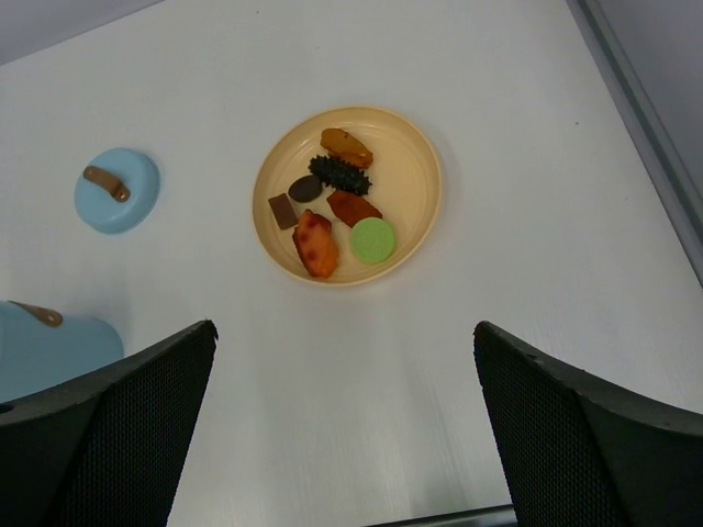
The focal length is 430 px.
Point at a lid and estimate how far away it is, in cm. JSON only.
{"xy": [115, 194], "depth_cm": 50.1}
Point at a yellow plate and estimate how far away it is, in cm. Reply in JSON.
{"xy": [403, 172], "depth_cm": 44.7}
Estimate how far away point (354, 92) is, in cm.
49.6
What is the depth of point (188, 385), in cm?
12.7
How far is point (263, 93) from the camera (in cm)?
52.8
